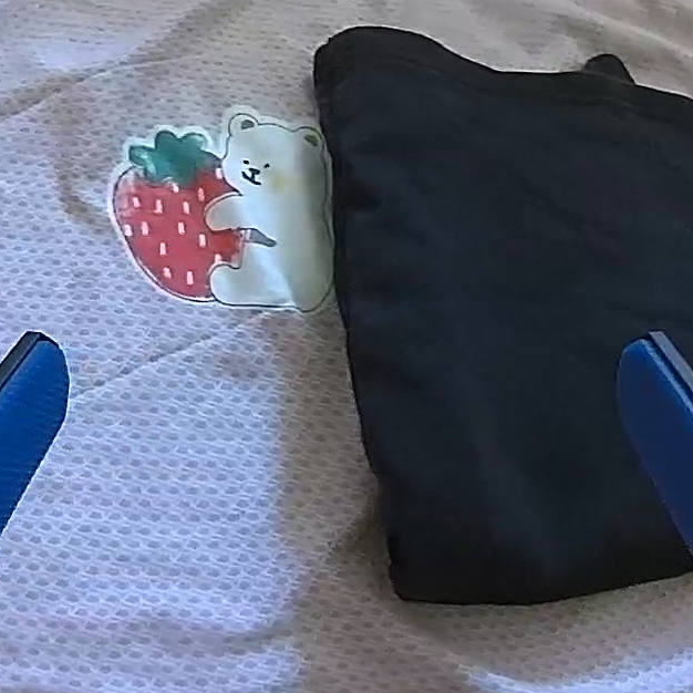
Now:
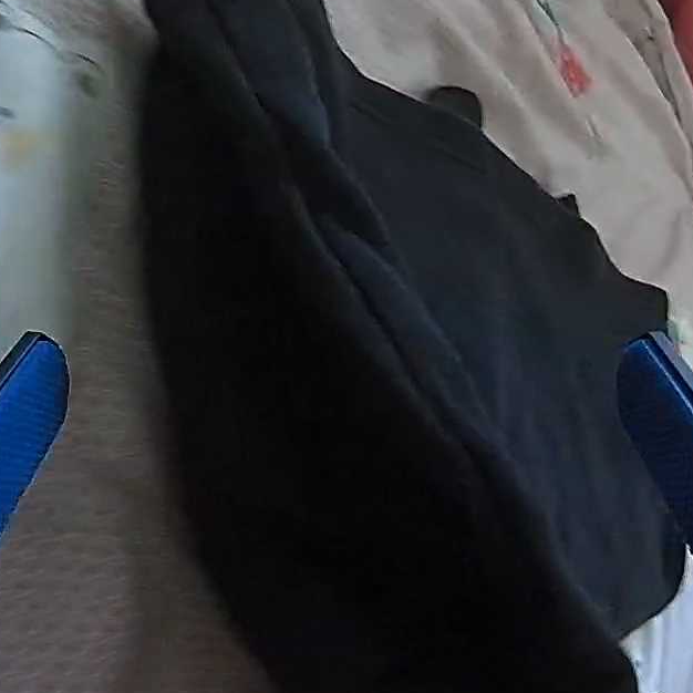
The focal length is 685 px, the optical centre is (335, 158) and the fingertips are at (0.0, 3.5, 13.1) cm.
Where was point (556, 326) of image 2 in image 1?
out of view
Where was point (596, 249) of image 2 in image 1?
out of view
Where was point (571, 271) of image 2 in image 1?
out of view
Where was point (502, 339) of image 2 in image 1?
[657, 221]
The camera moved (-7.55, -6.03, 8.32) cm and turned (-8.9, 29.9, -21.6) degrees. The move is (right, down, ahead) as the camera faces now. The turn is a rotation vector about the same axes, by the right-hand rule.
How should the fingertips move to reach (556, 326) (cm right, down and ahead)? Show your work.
Match in image 1: out of view, so can't triangulate
Depth by eye ≈ 27.2 cm
Right of the camera ≈ 9.3 cm
Down from the camera ≈ 7.1 cm
Offset = (right, down, depth) - fingertips = (9.3, 7.1, 27.2) - (0.0, 3.5, 13.1) = (9.3, 3.6, 14.1) cm
Between the fingers? no
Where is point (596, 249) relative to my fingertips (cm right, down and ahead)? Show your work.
Match in image 1: out of view, so can't triangulate
Depth by eye ≈ 32.4 cm
Right of the camera ≈ 13.1 cm
Down from the camera ≈ 4.6 cm
Offset = (right, down, depth) - fingertips = (13.1, 4.6, 32.4) - (0.0, 3.5, 13.1) = (13.1, 1.1, 19.3) cm
Between the fingers? no
